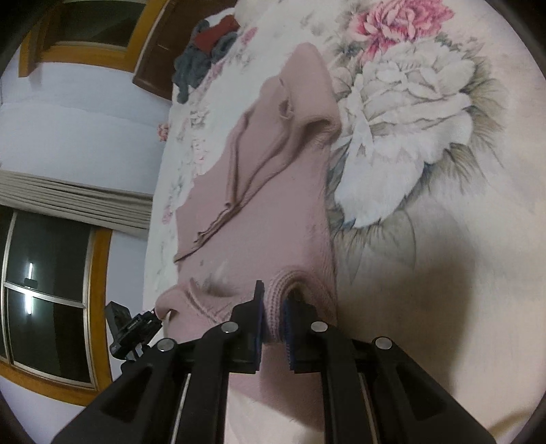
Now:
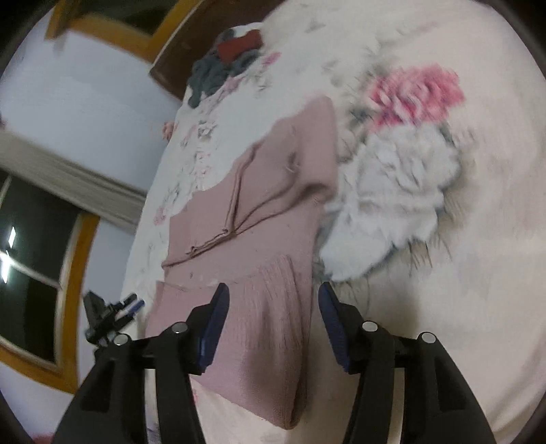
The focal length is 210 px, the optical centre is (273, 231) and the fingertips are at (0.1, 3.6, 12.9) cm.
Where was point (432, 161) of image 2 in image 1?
[442, 64]
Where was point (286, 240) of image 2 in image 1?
[293, 195]
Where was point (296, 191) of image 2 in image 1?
[294, 136]
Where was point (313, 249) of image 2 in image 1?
[325, 195]
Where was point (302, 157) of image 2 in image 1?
[295, 102]
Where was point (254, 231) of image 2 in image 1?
[258, 197]
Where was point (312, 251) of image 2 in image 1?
[324, 197]
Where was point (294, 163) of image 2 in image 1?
[287, 110]
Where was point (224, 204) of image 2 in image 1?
[223, 178]
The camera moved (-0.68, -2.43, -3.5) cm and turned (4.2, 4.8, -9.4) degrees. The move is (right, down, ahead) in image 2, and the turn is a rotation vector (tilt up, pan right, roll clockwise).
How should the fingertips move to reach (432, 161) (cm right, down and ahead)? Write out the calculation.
Same point in image 1: (442, 64)
Lens distortion: too large to triangulate
Estimated depth ≈ 11.0 cm
Right of the camera ≈ 11.2 cm
Down from the camera ≈ -5.0 cm
From the fingertips = (right, down, depth) − fingertips = (11.2, -5.0, 11.0) − (0.1, 3.6, 12.9) = (11.1, -8.6, -1.9) cm
Between the fingers? no
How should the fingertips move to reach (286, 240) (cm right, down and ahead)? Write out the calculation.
Same point in image 1: (293, 195)
Lens distortion: small
Without the rotation = (293, 195) rotated by (-4.2, -4.8, 9.4) degrees = (280, 213)
Disparity in y = 213 − 240 = -27 px
Pixels from centre = 213 − 231 = -18 px
Depth = (focal length × move down − pixels from centre × move ahead) / disparity = (210 × (-2.43) − (-18) × (-3.5)) / (-27) = (-510.3 − 63) / (-27) = -573.3 / (-27) = 21.2 cm
Right of the camera = (x − centre x) × depth / focal length = (286 − 273) × 21.2 / 210 = 1.3 cm
Down from the camera = (y − centre y) × depth / focal length = (240 − 231) × 21.2 / 210 = 0.9 cm
From the fingertips = (right, down, depth) − fingertips = (1.3, 0.9, 21.2) − (0.1, 3.6, 12.9) = (1.2, -2.7, 8.3) cm
Between the fingers? no
